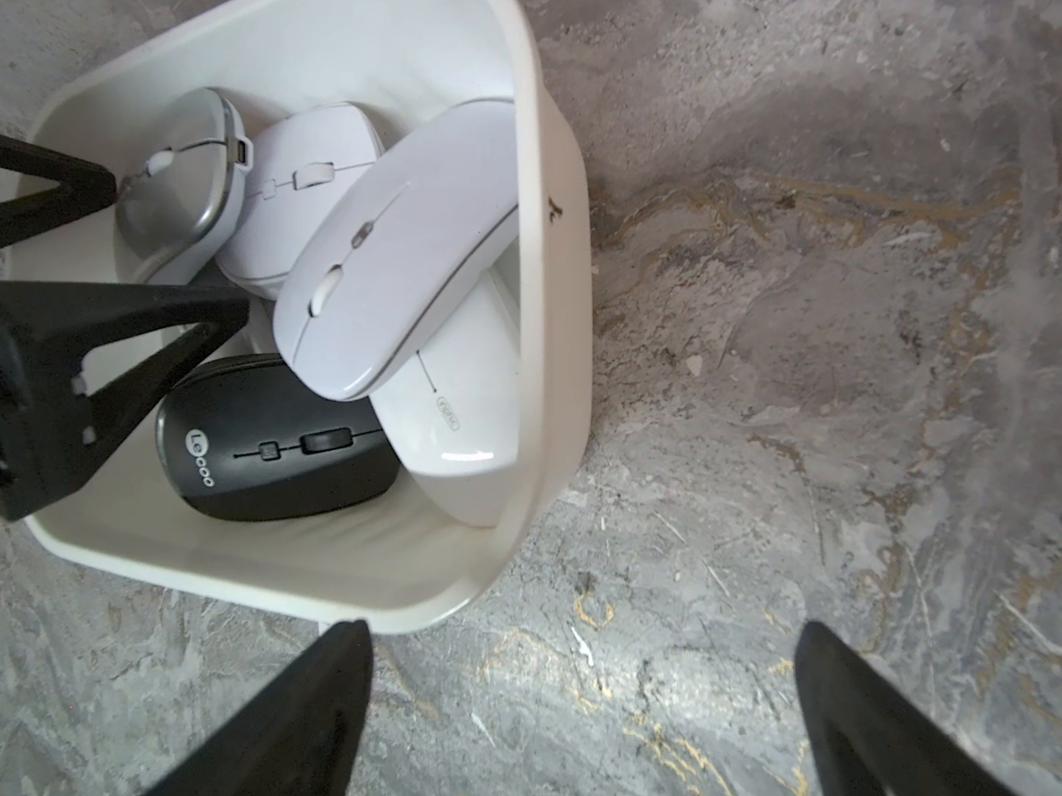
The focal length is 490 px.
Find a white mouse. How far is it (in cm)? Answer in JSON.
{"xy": [314, 153], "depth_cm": 18.3}
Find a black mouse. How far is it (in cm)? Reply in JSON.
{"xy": [264, 450], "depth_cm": 17.8}
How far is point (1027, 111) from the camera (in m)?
0.129
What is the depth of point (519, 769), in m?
0.181
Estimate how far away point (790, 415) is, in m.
0.149
